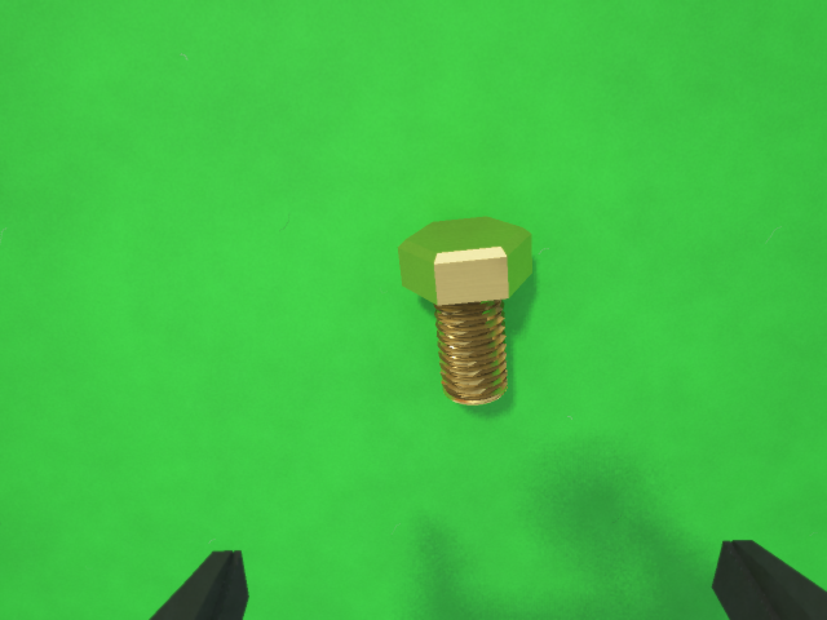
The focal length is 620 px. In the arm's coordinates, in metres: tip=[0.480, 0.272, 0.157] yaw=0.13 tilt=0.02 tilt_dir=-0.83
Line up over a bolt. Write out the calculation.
Bolt: at (461, 277)
Spot straight below the gripper: (444, 324)
Gap right in the image: about 0.003 m
Gap up in the image: about 0.021 m
Image right, in the arm's axes = (cos(yaw), sin(yaw)) = (cos(0.13), sin(0.13)) = (0.992, 0.130)
Image up, in the arm's axes = (-sin(yaw), cos(yaw)) = (-0.130, 0.992)
Move = gap right * image right + gap up * image up = 0.003 * (0.992, 0.130) + 0.021 * (-0.130, 0.992) = (0.000, 0.021) m
Goal = tip + move = (0.480, 0.272) + (0.000, 0.021) = (0.480, 0.293) m
Length of the move = sqrt(0.000^2 + 0.021^2) = 0.021 m
Lined up before moving (within 0.02 m)? 0.021 >= 0.02, so no
